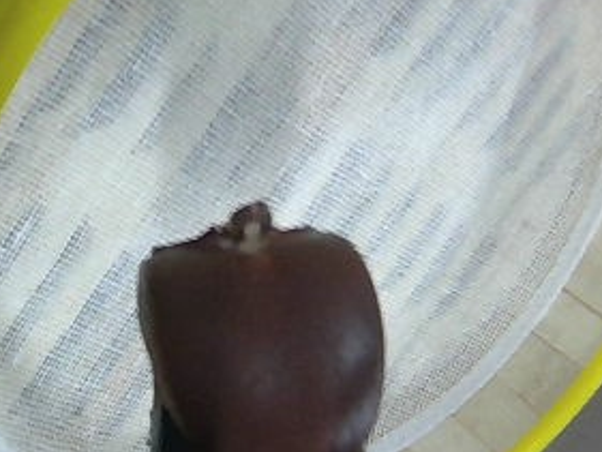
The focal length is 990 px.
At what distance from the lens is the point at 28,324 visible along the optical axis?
0.23m

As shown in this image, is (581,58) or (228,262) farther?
(581,58)

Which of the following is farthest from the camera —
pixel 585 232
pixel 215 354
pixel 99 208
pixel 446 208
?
pixel 585 232

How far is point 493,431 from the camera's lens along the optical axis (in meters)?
0.31

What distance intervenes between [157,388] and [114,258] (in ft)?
0.31

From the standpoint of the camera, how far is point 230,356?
13.3cm

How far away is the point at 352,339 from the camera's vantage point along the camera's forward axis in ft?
0.46

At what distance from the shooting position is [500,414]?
31.0 cm

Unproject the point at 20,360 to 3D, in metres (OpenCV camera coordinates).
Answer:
(-0.066, 0.032, 0.231)

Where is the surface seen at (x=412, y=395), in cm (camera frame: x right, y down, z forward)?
(3.3, 5.1, 31.8)

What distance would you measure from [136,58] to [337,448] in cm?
10.2

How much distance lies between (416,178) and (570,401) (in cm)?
8.1

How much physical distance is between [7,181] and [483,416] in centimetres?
17.0

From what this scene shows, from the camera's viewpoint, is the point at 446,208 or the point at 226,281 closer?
the point at 226,281

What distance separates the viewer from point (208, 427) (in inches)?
5.29

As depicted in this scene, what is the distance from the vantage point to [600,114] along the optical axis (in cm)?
30.3

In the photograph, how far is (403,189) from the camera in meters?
0.28

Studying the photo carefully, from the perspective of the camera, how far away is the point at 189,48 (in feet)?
0.71

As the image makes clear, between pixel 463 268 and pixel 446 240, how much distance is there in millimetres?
15

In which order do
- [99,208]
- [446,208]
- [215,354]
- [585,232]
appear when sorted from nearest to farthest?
[215,354] → [99,208] → [446,208] → [585,232]

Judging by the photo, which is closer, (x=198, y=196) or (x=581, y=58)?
(x=198, y=196)

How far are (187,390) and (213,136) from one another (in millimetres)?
106

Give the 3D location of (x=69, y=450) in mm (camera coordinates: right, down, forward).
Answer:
(-58, 56, 250)
